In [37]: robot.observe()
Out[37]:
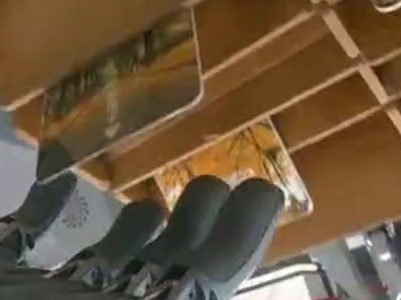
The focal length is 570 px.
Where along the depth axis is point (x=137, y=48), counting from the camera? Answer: roughly 16 cm
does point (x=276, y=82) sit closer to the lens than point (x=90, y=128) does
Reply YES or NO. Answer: NO
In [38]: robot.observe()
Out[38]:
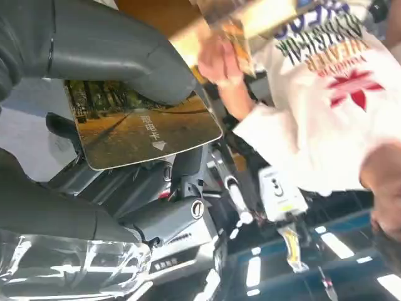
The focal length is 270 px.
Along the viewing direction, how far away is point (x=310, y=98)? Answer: roughly 74 cm
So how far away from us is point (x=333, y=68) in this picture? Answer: roughly 74 cm
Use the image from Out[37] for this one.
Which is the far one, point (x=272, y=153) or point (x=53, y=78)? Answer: point (x=272, y=153)
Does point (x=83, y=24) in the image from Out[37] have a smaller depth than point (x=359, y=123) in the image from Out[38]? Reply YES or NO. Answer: YES
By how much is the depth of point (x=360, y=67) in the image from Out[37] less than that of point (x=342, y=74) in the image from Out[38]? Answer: 53 cm
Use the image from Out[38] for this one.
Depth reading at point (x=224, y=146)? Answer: roughly 247 cm
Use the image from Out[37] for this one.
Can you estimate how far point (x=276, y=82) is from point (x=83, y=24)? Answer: roughly 7 cm
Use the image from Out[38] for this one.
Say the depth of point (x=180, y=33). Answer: roughly 21 cm
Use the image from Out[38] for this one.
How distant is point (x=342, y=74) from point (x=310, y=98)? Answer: roughly 9 cm
